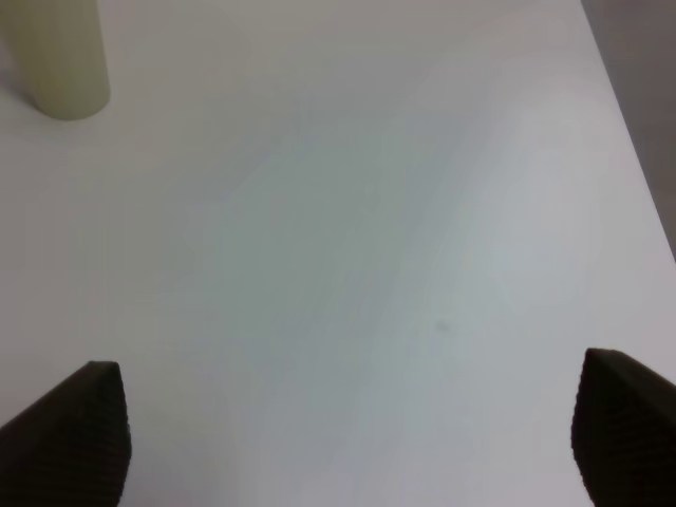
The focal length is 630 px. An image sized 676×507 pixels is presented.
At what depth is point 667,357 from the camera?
1.364ft

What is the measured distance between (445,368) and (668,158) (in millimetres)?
684

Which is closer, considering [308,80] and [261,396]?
[261,396]

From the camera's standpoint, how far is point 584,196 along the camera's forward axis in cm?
49.7

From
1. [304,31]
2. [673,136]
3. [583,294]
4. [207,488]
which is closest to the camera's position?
[207,488]

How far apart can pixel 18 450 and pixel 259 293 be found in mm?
325

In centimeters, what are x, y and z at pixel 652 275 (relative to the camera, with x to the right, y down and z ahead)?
(22.5, 1.2, 45.7)

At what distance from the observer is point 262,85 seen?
1.740 feet

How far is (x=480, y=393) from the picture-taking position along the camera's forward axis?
38.6 cm

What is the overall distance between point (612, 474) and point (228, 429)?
0.276m

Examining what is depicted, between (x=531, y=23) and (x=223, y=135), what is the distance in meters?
0.342

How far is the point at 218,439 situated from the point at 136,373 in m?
0.063

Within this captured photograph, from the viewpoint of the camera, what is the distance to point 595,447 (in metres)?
0.114

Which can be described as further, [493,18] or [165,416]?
[493,18]

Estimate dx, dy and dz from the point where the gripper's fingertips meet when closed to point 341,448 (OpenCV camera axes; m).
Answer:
(-0.001, 0.076, 0.237)

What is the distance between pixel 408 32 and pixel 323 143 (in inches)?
6.89

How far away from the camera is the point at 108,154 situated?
0.466 metres

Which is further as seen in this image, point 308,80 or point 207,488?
point 308,80

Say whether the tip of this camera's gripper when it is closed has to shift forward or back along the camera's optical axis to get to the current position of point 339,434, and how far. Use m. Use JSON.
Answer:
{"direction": "forward", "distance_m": 0.241}

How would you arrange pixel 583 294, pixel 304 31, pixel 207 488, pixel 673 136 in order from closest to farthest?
pixel 207 488 → pixel 583 294 → pixel 304 31 → pixel 673 136

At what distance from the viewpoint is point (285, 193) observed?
0.465 metres

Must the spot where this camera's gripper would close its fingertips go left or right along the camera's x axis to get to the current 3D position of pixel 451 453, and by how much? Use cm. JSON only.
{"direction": "right", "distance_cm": 6.1}

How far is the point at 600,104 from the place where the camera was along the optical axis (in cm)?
57.0

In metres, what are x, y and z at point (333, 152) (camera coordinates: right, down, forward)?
(-0.002, -0.082, 0.495)

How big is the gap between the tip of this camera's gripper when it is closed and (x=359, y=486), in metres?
0.244

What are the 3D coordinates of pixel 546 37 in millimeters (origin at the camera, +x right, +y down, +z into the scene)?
(204, -213, 622)

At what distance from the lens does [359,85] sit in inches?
21.48
